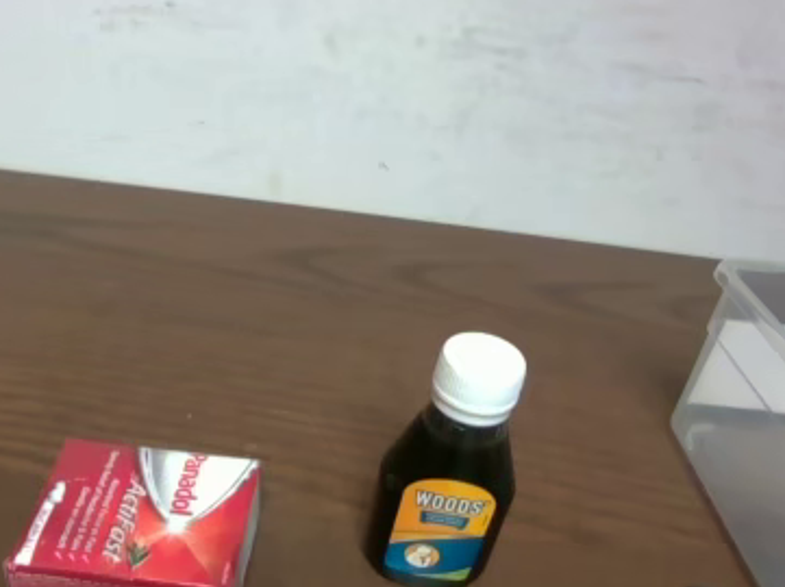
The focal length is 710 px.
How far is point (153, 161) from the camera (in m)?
0.595
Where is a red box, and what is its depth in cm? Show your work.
Position in the image: (140, 538)
Edge pixels: (30, 522), (250, 552)
Apparent size = √((250 - 30)² + (552 - 522)²) = 222 px
Physical size ≈ 8.4 cm
Distance from the camera = focal length · physical size / apparent size = 710 · 8.4 / 222 = 26.9 cm
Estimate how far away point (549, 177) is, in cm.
57.7
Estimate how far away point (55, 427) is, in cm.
35.9
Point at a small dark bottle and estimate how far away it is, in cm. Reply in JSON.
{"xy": [444, 492], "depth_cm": 26.4}
